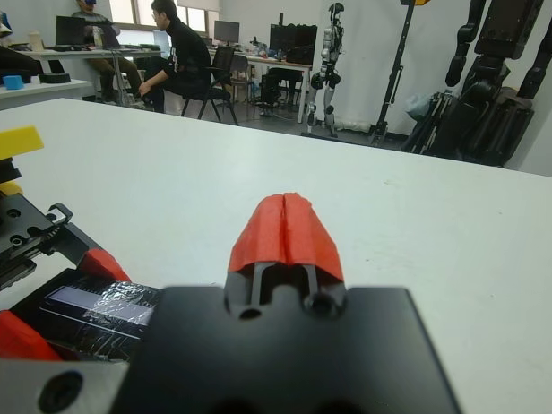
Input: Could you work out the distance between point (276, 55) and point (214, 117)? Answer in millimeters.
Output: 1592
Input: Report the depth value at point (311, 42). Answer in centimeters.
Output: 407.6
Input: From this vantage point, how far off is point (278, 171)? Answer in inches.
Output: 17.7
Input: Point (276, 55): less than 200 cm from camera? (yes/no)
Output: No.
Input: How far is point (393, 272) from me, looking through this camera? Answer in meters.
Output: 0.250
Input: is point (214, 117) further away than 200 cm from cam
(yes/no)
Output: Yes.
